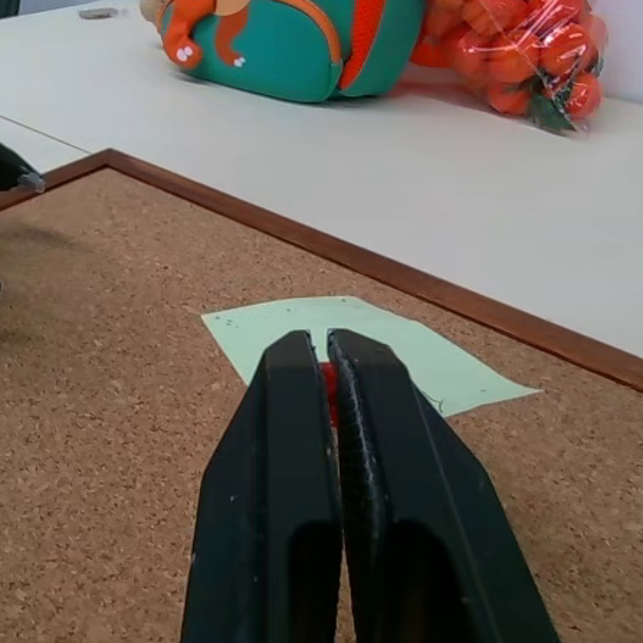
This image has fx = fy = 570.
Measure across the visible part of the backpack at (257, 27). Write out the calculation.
Real size ≈ 22.6 cm
Edge pixels: (160, 27), (420, 27)
Size in pixels = 420 - 160 = 260 px
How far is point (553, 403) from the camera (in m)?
0.201
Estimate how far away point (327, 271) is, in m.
0.264
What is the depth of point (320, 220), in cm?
31.8
